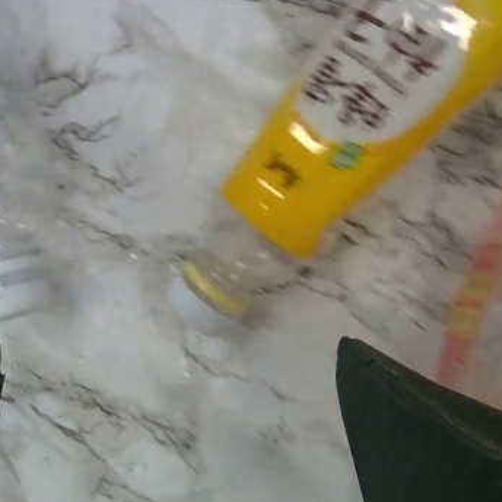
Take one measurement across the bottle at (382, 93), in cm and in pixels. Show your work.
True size ≈ 4.6 cm
Endpoints: (325, 39), (430, 139)
Size in pixels = √((430 − 325)² + (139 − 39)²) = 145 px
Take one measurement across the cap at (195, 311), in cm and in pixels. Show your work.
True size ≈ 2.4 cm
Endpoints: (170, 289), (218, 330)
Size in pixels = √((218 − 170)² + (330 − 289)²) = 63 px
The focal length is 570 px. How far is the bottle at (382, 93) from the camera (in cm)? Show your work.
Depth = focal length × true size ÷ size in pixels = 570 × 4.6 ÷ 145 = 18.1 cm
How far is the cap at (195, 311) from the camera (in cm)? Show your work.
Depth = focal length × true size ÷ size in pixels = 570 × 2.4 ÷ 63 = 21.7 cm
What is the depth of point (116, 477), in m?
0.270
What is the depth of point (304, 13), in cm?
24.5
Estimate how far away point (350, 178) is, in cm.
18.5
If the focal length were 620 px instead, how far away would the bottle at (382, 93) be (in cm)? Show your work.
Depth = focal length × true size ÷ size in pixels = 620 × 4.6 ÷ 145 = 19.7 cm
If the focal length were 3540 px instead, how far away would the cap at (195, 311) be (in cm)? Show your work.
Depth = focal length × true size ÷ size in pixels = 3540 × 2.4 ÷ 63 = 134.9 cm
